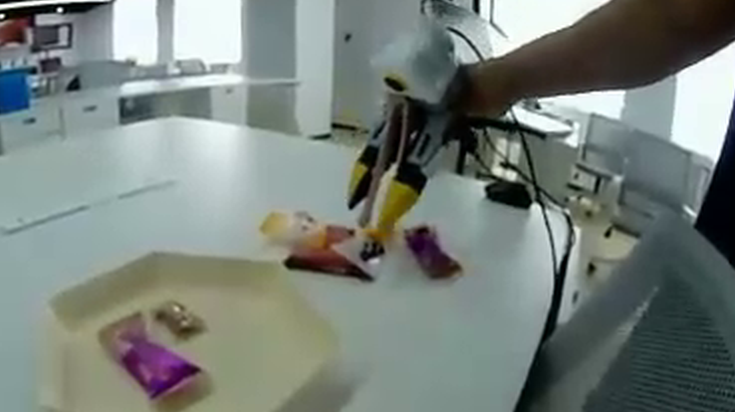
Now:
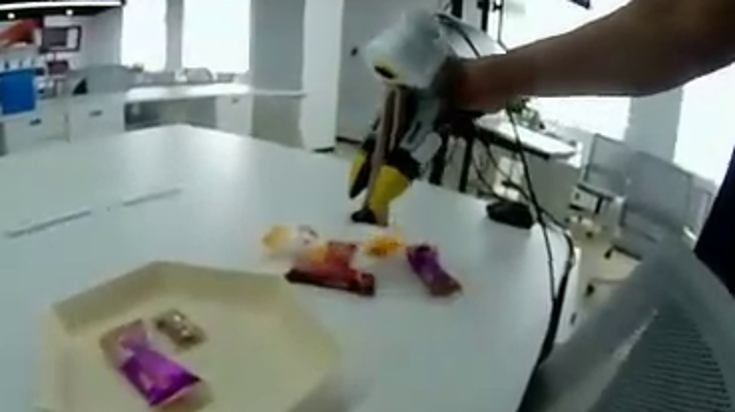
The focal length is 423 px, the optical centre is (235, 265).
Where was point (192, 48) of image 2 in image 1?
[183, 40]
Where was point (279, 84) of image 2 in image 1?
[273, 73]
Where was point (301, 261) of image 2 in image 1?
[299, 248]
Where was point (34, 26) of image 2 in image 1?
[25, 26]
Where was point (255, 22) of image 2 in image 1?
[247, 12]
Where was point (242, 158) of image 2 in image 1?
[238, 147]
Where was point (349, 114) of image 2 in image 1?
[345, 101]
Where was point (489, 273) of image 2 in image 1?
[488, 254]
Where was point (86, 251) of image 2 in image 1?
[83, 246]
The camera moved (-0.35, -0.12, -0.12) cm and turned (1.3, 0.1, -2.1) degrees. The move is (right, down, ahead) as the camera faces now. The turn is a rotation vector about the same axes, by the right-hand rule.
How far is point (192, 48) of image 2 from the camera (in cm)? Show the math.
Match in image 1: (183, 40)
Lens distortion: too large to triangulate
Depth ≈ 547.5 cm
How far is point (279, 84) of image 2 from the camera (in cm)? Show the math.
Match in image 1: (273, 73)
Lens distortion: too large to triangulate
Depth ≈ 432.3 cm
